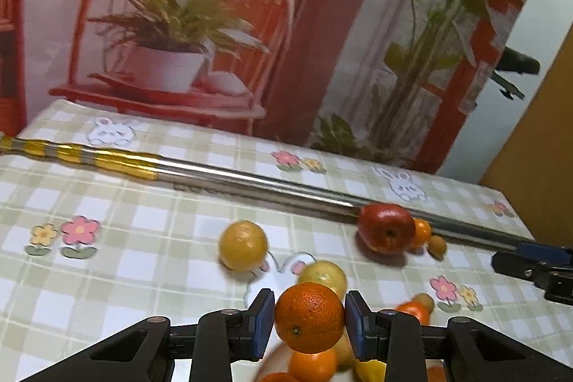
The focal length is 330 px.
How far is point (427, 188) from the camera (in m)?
0.541
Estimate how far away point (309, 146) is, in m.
0.728
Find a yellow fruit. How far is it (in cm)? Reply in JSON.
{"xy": [243, 245], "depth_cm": 27.5}
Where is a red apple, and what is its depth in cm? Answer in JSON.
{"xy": [387, 227], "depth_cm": 34.3}
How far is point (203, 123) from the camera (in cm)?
62.7
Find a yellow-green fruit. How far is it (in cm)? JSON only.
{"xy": [372, 370], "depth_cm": 21.9}
